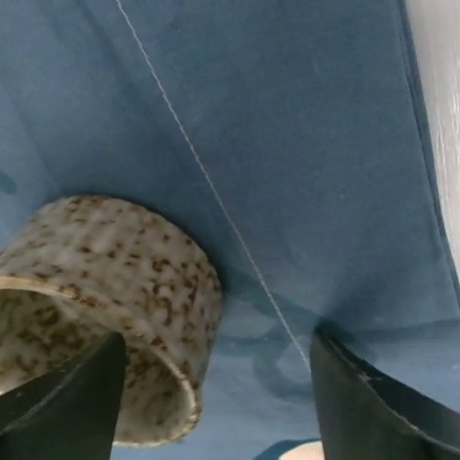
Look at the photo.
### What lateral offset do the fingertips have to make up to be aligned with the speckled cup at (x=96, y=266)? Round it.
About 1 in left.

